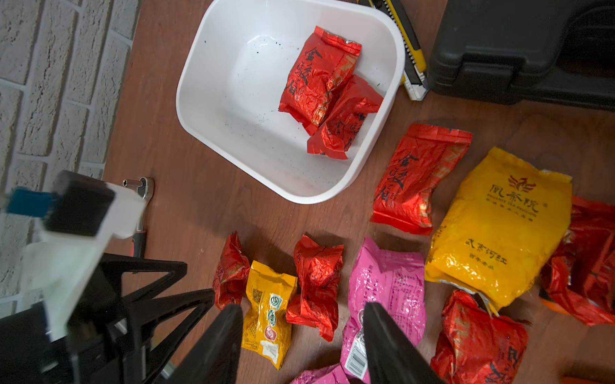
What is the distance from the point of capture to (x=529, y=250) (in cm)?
16.3

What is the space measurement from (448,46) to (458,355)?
0.679ft

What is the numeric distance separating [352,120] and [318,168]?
0.203ft

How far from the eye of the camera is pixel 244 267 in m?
0.286

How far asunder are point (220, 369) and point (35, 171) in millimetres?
616

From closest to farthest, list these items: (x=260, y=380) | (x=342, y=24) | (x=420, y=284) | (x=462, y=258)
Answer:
1. (x=462, y=258)
2. (x=420, y=284)
3. (x=342, y=24)
4. (x=260, y=380)

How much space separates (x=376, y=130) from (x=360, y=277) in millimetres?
118

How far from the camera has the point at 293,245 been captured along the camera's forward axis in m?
0.276

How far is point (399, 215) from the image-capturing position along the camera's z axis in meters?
0.209

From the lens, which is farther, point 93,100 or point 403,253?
point 93,100

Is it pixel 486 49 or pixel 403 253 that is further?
pixel 403 253

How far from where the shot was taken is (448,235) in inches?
7.12

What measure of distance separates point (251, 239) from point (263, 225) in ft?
0.084

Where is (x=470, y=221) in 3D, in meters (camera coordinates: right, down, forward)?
(0.121, 0.020, 0.176)

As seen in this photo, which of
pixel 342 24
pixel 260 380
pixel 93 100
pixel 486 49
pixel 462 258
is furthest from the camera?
pixel 93 100

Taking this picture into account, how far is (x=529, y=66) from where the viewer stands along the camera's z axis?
146 millimetres

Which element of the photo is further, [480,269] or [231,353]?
[480,269]

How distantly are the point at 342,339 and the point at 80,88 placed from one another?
63.4 centimetres

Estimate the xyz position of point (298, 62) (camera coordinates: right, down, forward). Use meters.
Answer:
(-0.010, -0.126, 0.240)

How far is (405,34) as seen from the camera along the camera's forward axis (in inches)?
8.82

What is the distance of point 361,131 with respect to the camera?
247mm

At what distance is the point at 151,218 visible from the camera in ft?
1.288

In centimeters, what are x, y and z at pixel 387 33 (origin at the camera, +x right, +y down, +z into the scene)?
(6.4, -11.9, 18.6)
